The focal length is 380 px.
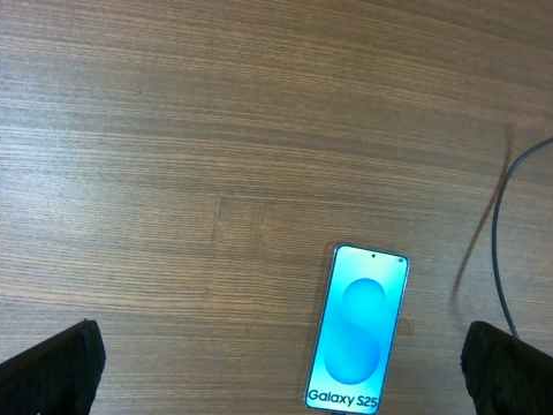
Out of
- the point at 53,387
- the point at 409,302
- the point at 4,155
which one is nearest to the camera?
the point at 53,387

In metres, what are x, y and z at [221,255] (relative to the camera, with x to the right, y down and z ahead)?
(-0.046, 0.040, 0.315)

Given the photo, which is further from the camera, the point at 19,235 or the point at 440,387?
the point at 440,387

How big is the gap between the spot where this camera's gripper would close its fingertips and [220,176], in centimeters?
23.3

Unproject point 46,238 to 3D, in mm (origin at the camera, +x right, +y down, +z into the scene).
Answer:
(-179, 24, 295)

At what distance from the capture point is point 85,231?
0.982ft

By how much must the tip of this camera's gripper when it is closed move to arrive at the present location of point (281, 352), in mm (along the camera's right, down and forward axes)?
(3, 91, 228)

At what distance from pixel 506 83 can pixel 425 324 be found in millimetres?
245

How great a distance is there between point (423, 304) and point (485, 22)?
276 millimetres

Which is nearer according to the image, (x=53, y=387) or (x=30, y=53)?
(x=53, y=387)

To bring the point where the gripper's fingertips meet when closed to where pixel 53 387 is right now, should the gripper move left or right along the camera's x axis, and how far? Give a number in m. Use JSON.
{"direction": "left", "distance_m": 0.048}

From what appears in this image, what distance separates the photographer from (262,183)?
32.0 centimetres

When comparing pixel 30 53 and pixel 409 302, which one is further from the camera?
pixel 409 302

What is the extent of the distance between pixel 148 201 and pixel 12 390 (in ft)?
0.821

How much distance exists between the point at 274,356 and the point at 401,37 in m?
0.308

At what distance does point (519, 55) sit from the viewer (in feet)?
1.167

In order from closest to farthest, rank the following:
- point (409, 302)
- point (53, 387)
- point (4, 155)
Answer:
point (53, 387) → point (4, 155) → point (409, 302)

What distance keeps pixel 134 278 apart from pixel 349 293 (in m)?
0.180

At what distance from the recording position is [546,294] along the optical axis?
0.363 m

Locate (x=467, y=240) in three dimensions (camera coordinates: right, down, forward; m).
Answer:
(0.182, 0.031, 0.349)

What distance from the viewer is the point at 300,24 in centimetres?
32.3

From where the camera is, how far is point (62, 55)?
0.296 meters

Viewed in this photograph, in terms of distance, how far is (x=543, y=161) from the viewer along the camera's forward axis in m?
0.361

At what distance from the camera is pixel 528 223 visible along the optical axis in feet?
1.178

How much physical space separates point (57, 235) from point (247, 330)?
170 mm

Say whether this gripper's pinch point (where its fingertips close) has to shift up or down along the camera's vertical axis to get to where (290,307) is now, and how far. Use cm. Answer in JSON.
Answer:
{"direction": "down", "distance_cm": 5.2}

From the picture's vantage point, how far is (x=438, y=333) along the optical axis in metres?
0.345
